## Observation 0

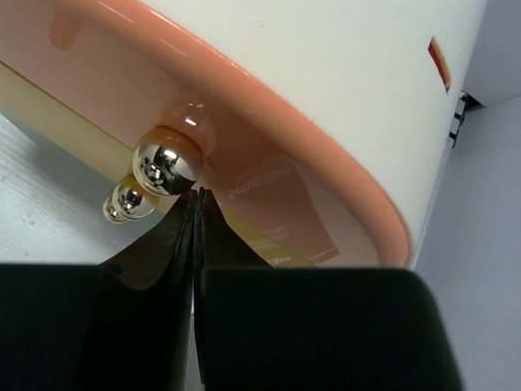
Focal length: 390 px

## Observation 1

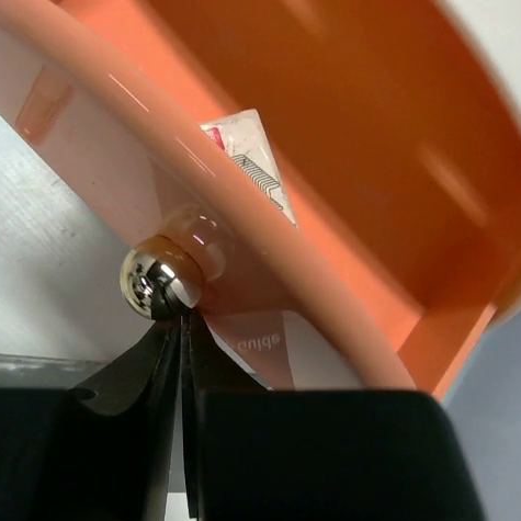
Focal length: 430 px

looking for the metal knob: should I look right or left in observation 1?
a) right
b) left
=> b
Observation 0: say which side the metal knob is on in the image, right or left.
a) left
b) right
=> a
